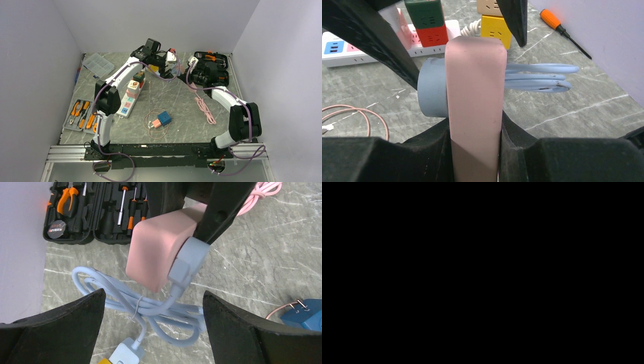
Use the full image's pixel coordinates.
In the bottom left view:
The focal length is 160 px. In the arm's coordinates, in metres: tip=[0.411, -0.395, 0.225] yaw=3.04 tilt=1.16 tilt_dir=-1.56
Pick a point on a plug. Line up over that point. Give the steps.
Plug: pixel (188, 260)
Spot straight below the gripper: (153, 293)
Offset right in the picture ≈ 0.035 m
Offset up in the picture ≈ 0.014 m
Picture right, in the arm's axes = (cos(yaw), sin(yaw)) = (cos(3.04), sin(3.04)) = (-0.995, 0.101)
Picture up, in the arm's axes = (-sin(yaw), cos(yaw)) = (-0.101, -0.995)
Move = offset right × picture right + offset up × picture up = 0.035 × (-0.995, 0.101) + 0.014 × (-0.101, -0.995) = (-0.036, -0.010) m
Goal = tip + move = (0.411, -0.395) + (-0.036, -0.010) = (0.375, -0.405) m
Distance to move = √((-0.036)² + (-0.010)²) = 0.037 m
Lined up before moving (within 0.02 m)? 0.037 ≥ 0.02, so no
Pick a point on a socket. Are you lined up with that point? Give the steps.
Socket: pixel (159, 253)
Spot straight below the gripper: (153, 293)
Offset right in the picture ≈ 0.020 m
Offset up in the picture ≈ 0.013 m
Picture right, in the arm's axes = (cos(yaw), sin(yaw)) = (cos(3.04), sin(3.04)) = (-0.995, 0.101)
Picture up, in the arm's axes = (-sin(yaw), cos(yaw)) = (-0.101, -0.995)
Move = offset right × picture right + offset up × picture up = 0.020 × (-0.995, 0.101) + 0.013 × (-0.101, -0.995) = (-0.021, -0.011) m
Goal = tip + move = (0.411, -0.395) + (-0.021, -0.011) = (0.390, -0.406) m
Distance to move = √((-0.021)² + (-0.011)²) = 0.024 m
Lined up (within 0.02 m)? 0.024 ≥ 0.02, so no
